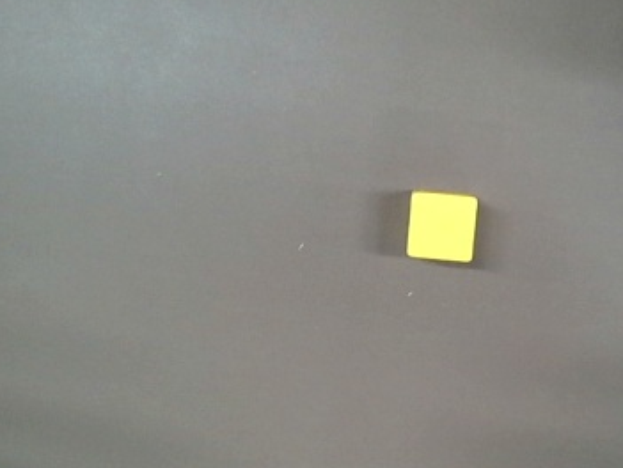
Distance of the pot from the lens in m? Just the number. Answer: No pot visible
